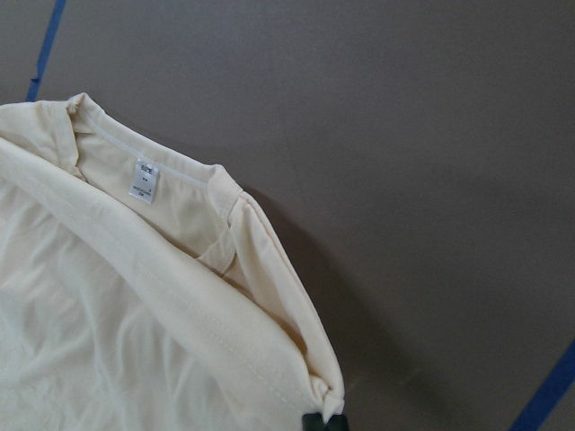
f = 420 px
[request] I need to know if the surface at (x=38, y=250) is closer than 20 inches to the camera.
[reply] yes
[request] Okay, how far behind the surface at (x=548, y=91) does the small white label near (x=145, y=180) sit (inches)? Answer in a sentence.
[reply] The small white label near (x=145, y=180) sits 2.7 inches further back.
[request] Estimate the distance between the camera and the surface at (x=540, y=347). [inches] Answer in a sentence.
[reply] I'd say 8.0 inches.
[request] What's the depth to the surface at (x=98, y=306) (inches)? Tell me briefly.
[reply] Looks like 11.3 inches.
